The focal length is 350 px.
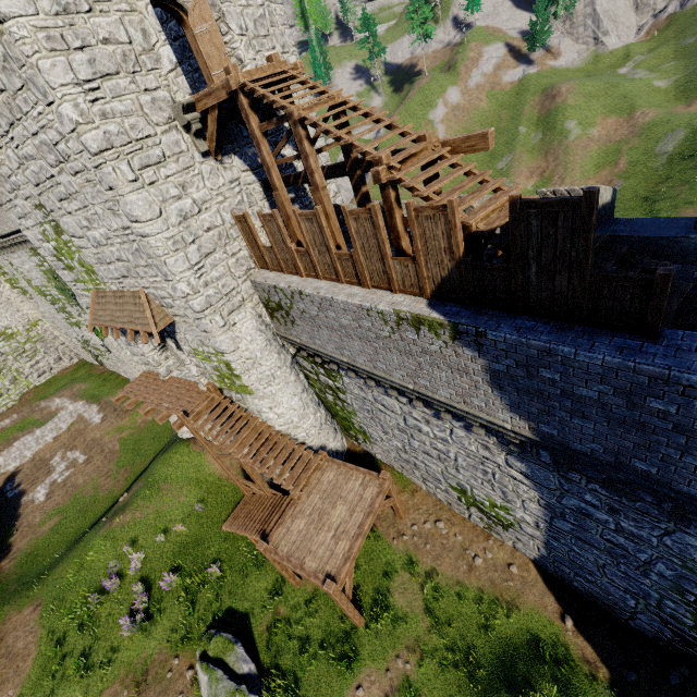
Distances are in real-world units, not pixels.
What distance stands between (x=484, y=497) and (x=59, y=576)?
2004 centimetres

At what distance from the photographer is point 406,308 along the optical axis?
7.94 metres

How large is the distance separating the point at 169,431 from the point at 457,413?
72.5ft

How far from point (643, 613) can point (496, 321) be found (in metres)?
9.47

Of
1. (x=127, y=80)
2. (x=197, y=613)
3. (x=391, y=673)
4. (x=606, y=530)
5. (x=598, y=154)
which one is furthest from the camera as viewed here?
(x=598, y=154)

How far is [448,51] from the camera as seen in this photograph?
65.9m

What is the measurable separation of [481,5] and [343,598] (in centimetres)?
9379

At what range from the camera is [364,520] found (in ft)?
38.7

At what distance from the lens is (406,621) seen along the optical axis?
11.9 m

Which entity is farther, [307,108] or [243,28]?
[243,28]

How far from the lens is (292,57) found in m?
14.0

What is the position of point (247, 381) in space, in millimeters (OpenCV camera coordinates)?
(-3952, 1303, 13672)

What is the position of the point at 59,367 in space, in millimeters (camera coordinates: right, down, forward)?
(-29947, 1974, 36094)

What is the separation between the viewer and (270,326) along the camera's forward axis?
561 inches

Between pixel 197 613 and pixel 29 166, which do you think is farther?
pixel 197 613

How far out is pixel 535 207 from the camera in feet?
17.1

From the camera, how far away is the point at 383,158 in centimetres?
738

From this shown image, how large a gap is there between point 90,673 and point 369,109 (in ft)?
71.7

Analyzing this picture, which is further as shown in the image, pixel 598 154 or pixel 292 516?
pixel 598 154

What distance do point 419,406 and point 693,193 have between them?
44005 mm

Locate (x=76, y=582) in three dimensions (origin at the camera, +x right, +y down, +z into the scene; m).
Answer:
(-12.65, 10.87, 16.22)

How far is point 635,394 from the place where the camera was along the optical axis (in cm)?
520

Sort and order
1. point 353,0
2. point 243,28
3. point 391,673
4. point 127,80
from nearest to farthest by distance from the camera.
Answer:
point 127,80 < point 391,673 < point 243,28 < point 353,0
